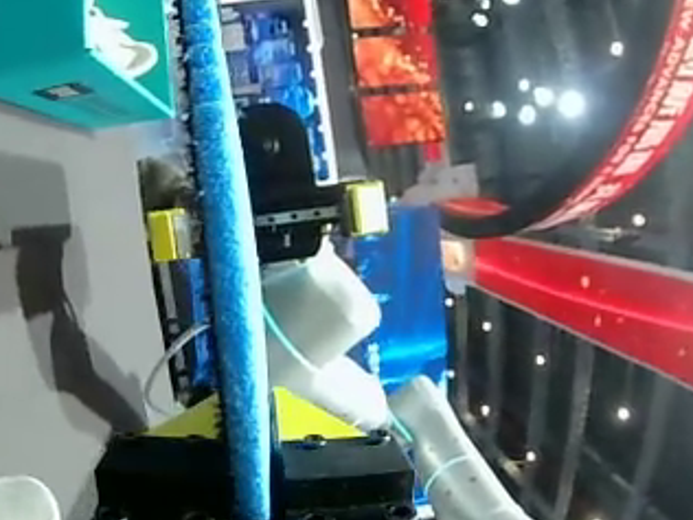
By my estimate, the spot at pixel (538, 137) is 536 cm from the camera.
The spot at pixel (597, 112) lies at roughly 440 cm from the camera.
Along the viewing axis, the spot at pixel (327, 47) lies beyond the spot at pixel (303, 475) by 615 cm.
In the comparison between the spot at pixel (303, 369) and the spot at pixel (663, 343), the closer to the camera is the spot at pixel (303, 369).
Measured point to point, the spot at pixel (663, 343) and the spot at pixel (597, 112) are 250 cm apart.
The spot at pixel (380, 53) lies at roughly 630 cm from the camera.
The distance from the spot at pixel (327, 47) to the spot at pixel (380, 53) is 78 cm.
